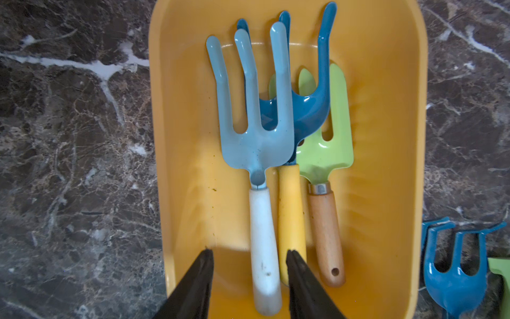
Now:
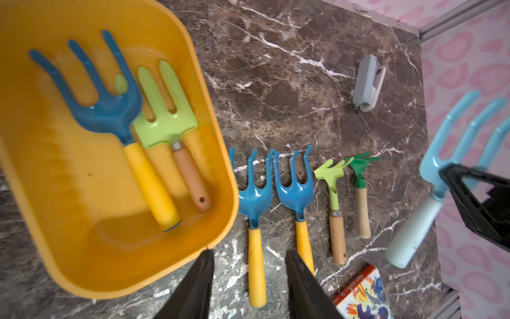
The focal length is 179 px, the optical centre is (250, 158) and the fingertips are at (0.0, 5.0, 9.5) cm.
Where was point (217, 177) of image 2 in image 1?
[355, 242]
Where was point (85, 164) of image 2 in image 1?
[214, 177]
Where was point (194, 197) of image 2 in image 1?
[326, 264]
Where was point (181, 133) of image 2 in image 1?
[328, 168]
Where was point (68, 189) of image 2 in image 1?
[196, 203]
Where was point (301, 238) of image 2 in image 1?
out of view
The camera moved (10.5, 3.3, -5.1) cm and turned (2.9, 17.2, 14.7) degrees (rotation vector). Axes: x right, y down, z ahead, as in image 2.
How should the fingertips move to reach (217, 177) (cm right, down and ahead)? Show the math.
Match in image 1: (355, 242)
Lens distortion: small
Without the rotation = (355, 242) rotated by (-2.9, -17.2, -14.7) degrees = (310, 221)
Parallax in x = 310 - 217 = 93 px
Pixels from centre = 310 - 250 = 60 px
Depth = (focal length * move right - pixels from centre * move ahead) / parallax = (179 * 10.5 - 60 * (-5.1)) / 93 = (1879.5 - (-306)) / 93 = 2185.5 / 93 = 23.5 cm
Right of the camera = (x - centre x) * depth / focal length = (217 - 250) * 23.5 / 179 = -4.3 cm
Down from the camera = (y - centre y) * depth / focal length = (177 - 158) * 23.5 / 179 = 2.5 cm
From the fingertips = (right, down, depth) - fingertips = (-4.3, 2.5, 23.5) - (0.0, 5.0, 9.5) = (-4.3, -2.5, 14.0) cm
Between the fingers? no
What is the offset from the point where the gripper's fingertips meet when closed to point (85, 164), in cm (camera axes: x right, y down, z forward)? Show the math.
Match in image 1: (214, 177)
Lens distortion: small
Without the rotation = (214, 177) rotated by (-2.9, -17.2, -14.7) degrees = (161, 206)
Parallax in x = 161 - 85 = 76 px
Pixels from centre = 161 - 250 = -89 px
Depth = (focal length * move right - pixels from centre * move ahead) / parallax = (179 * 10.5 - (-89) * (-5.1)) / 76 = (1879.5 - 453.9) / 76 = 1425.6 / 76 = 18.8 cm
Right of the camera = (x - centre x) * depth / focal length = (85 - 250) * 18.8 / 179 = -17.3 cm
Down from the camera = (y - centre y) * depth / focal length = (164 - 158) * 18.8 / 179 = 0.6 cm
From the fingertips = (right, down, depth) - fingertips = (-17.3, 0.6, 18.8) - (0.0, 5.0, 9.5) = (-17.3, -4.4, 9.3) cm
Between the fingers? no
